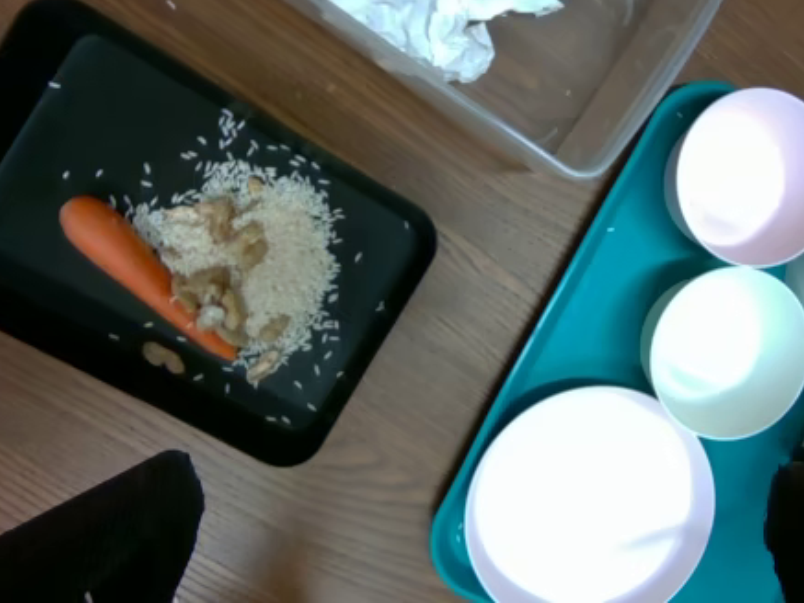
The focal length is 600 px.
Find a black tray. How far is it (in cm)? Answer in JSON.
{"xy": [85, 105], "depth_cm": 37.0}
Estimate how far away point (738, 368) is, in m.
0.445
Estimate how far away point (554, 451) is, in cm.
43.6
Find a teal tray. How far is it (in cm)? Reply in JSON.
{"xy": [637, 256], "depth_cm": 44.0}
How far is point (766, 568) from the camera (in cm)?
47.7
